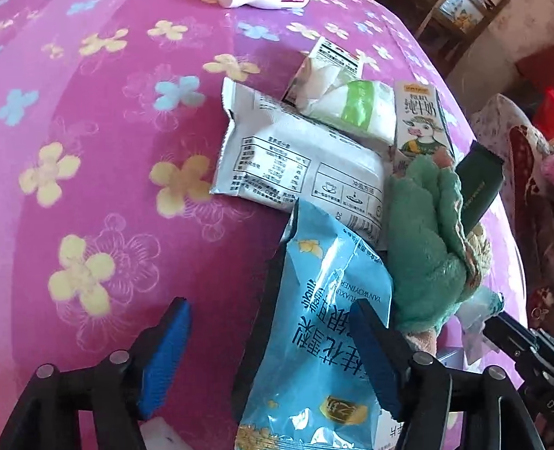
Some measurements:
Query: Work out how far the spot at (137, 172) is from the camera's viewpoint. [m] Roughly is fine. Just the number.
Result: 0.14
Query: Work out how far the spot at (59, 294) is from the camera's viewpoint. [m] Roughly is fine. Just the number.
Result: 0.10
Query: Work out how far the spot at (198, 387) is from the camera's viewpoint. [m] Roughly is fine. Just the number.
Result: 0.11
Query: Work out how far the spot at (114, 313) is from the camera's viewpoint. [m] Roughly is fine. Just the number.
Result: 0.11
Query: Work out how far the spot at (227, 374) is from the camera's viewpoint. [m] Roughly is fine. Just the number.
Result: 0.12
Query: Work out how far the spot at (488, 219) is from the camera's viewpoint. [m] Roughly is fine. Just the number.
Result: 0.28
